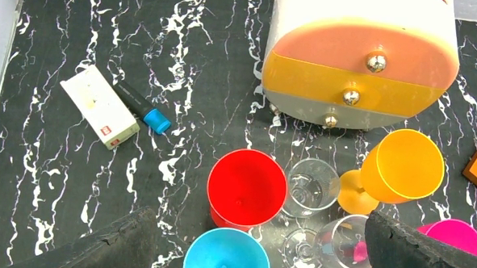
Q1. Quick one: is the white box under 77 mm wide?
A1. yes

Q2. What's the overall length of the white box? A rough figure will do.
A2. 117 mm

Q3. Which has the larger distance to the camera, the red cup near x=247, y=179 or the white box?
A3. the white box

